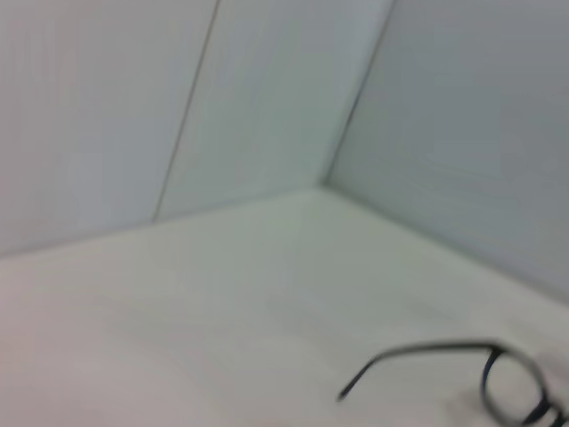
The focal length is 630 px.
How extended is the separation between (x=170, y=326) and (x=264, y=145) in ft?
1.045

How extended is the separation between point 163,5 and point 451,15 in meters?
0.456

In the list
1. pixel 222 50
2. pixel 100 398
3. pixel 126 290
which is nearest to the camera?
pixel 100 398

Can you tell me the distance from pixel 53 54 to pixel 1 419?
0.739ft

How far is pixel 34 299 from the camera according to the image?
1.449ft

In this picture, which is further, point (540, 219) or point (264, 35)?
point (540, 219)

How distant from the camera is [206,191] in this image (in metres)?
0.678

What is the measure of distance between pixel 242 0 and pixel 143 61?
12.3cm

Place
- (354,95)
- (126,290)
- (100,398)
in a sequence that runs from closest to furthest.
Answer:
(100,398)
(126,290)
(354,95)

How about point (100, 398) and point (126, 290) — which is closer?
point (100, 398)

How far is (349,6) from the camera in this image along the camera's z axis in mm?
743

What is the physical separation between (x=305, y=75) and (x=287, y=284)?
10.46 inches

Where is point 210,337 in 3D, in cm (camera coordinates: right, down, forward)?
(-5.5, 9.2, 47.1)

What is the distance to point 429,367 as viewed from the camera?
1.777ft

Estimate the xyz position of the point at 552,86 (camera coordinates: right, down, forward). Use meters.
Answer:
(0.324, -0.154, 0.765)

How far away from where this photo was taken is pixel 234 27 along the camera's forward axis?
568 millimetres

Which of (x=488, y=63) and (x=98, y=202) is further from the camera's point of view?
(x=488, y=63)

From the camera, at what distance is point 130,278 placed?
510mm

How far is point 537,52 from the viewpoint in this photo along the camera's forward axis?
2.515 feet

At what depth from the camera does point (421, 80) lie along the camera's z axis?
83.9 cm

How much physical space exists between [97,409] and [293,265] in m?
0.305

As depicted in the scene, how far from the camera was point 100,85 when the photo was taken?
46.5cm

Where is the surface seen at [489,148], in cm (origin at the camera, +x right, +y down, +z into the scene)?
(26.4, -8.5, 81.4)
